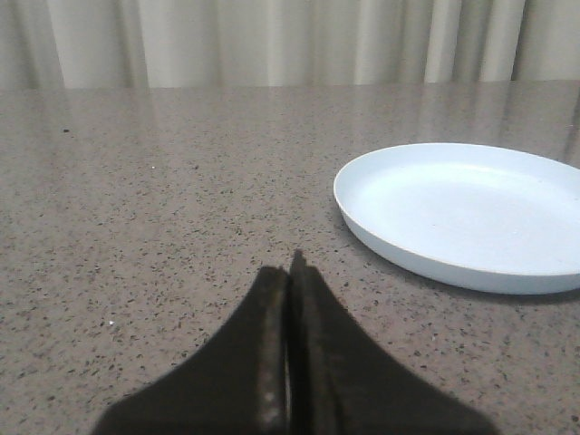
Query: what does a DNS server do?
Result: It translates domain names into IP addresses so computers can find each other.
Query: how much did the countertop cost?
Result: Can't tell from a photo.
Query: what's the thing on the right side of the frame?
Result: It's a shallow white oval dish or plate.
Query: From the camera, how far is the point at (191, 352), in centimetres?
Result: 19.7 centimetres
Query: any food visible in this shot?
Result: No, none visible.
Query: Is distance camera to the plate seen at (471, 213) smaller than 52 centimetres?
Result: yep
